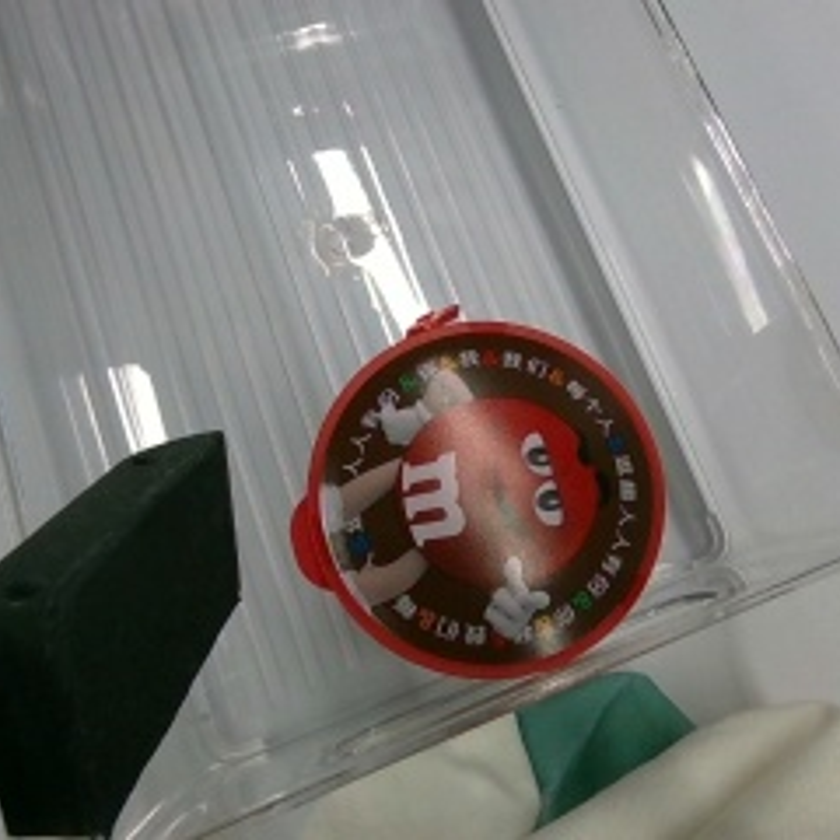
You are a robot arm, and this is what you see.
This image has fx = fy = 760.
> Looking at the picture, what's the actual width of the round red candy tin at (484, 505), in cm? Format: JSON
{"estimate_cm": 6.3}
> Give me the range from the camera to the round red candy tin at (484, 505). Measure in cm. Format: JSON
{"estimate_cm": 13.2}
